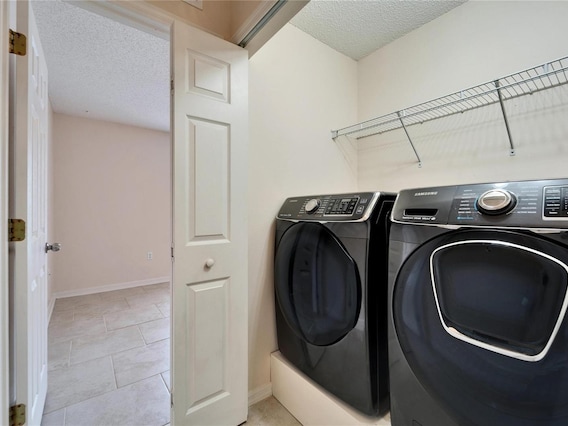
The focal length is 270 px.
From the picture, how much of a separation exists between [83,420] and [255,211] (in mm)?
1502

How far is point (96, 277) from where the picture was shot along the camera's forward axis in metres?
3.95

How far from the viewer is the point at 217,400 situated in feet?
4.40

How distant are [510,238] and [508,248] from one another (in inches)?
1.0

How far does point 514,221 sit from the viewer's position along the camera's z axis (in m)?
0.66

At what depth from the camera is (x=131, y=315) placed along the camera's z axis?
120 inches

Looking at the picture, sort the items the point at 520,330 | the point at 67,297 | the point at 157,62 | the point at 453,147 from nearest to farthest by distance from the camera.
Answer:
the point at 520,330
the point at 453,147
the point at 157,62
the point at 67,297

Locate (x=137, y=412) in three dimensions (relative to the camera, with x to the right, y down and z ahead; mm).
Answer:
(-849, 1163, 1604)

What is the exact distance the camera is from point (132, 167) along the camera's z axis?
13.9 ft

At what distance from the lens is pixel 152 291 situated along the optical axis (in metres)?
3.97

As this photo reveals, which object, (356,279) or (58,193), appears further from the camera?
(58,193)

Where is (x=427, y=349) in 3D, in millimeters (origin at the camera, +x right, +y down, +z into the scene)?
(451, 427, 817)

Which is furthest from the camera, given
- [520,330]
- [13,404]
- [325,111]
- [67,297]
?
[67,297]

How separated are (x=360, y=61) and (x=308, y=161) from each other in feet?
3.17

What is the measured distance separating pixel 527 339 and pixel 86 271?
185 inches

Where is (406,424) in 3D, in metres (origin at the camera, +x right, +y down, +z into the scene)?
(0.42, 0.72, 0.89)

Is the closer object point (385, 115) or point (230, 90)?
point (230, 90)

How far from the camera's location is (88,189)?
12.9ft

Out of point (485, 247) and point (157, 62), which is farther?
point (157, 62)

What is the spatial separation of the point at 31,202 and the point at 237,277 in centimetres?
95

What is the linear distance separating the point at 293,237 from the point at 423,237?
74 cm

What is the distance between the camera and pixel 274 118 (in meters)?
1.65

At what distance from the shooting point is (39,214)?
4.87ft
